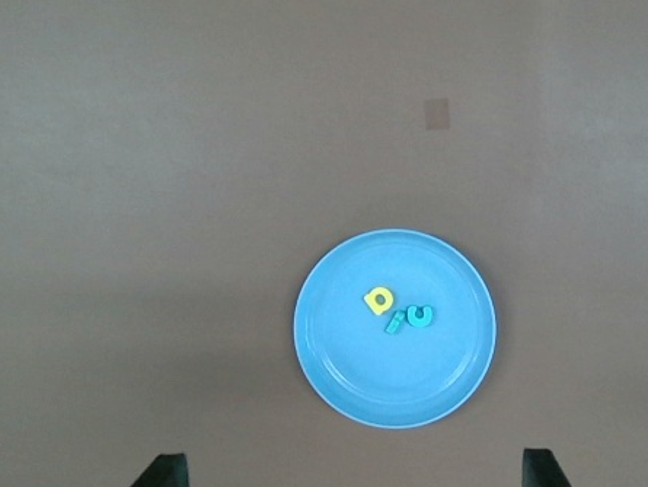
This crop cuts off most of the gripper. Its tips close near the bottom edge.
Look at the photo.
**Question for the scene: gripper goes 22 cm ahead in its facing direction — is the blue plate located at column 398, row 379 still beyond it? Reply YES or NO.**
YES

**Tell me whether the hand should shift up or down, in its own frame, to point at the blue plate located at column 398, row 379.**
down

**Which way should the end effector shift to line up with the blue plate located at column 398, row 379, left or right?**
right

